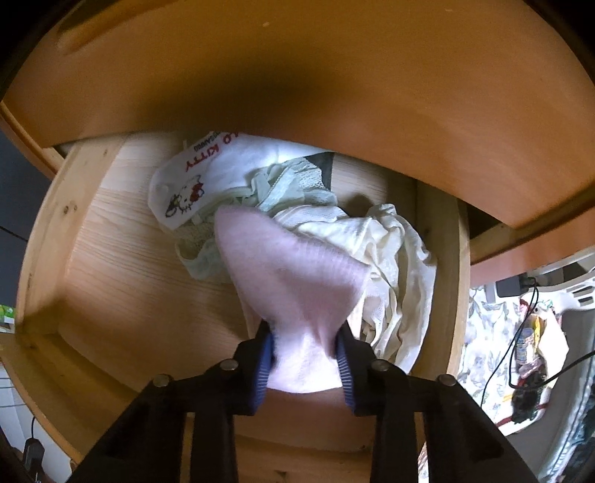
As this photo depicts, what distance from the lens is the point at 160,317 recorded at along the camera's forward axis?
137 millimetres

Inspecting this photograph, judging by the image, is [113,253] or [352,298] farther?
[113,253]

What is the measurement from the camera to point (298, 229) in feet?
0.365

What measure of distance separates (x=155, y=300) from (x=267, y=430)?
122 millimetres

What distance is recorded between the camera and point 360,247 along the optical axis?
4.53 inches

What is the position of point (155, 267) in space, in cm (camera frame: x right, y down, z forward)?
(-10.8, 0.5, 14.4)

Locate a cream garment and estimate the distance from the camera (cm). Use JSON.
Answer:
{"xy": [394, 256], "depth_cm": 12.0}

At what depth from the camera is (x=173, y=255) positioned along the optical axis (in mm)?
147

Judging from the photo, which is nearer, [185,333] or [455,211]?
[455,211]

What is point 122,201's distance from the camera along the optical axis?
0.503ft

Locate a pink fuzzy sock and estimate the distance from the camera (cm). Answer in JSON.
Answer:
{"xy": [286, 275], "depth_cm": 9.8}

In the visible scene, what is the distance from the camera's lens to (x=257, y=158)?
0.454 ft

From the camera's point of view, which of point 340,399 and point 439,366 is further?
point 340,399

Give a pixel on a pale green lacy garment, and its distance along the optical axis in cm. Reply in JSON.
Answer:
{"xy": [282, 185], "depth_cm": 13.5}

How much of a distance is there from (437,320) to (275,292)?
8.7 centimetres

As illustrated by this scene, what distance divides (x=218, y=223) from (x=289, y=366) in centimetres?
7.5

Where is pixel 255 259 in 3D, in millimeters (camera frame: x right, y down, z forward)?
(-20, -1, 97)

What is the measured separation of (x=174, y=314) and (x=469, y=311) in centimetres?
44.0

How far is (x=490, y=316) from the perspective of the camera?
0.326m

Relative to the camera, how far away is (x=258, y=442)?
0.392 feet
